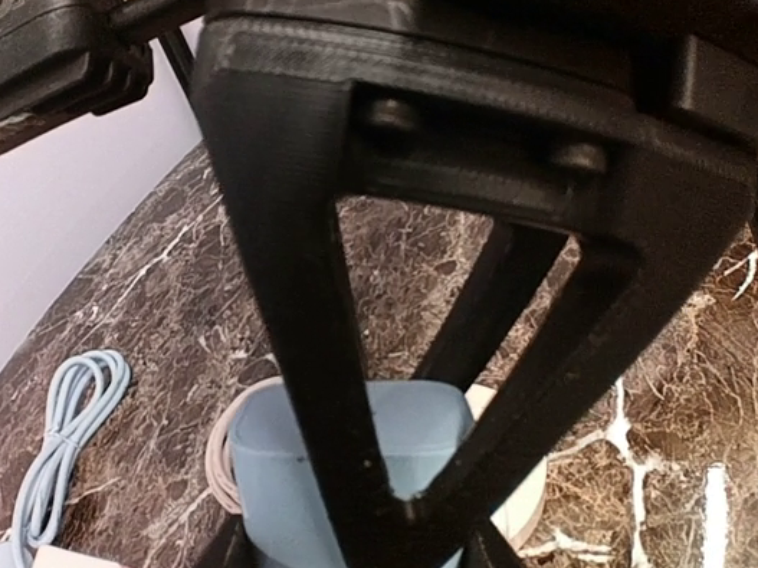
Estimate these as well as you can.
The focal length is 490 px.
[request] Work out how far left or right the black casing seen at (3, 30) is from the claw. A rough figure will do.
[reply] Best guess: 5 centimeters to the left.
